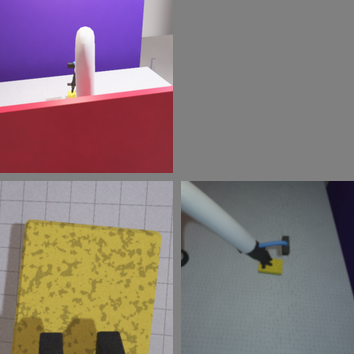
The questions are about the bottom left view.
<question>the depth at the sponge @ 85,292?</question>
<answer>approx. 13.6 centimeters</answer>
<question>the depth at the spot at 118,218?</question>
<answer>approx. 16.2 centimeters</answer>
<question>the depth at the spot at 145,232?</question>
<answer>approx. 13.4 centimeters</answer>
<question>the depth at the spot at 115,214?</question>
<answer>approx. 16.2 centimeters</answer>
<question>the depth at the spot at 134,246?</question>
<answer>approx. 13.3 centimeters</answer>
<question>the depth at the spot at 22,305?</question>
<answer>approx. 13.8 centimeters</answer>
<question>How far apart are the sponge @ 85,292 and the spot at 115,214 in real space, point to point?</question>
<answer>approx. 5.3 centimeters</answer>
